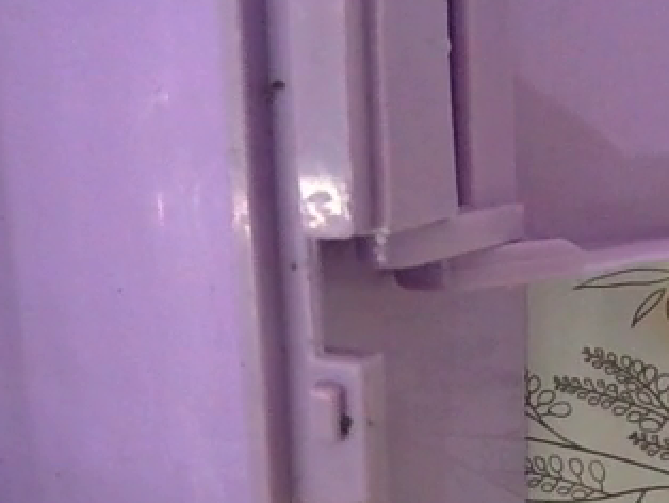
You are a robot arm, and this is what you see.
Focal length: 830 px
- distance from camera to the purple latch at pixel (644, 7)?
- 10.5 cm
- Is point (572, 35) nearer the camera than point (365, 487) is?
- no
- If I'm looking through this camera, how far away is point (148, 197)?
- 15.3 cm
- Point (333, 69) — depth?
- 6.0 cm
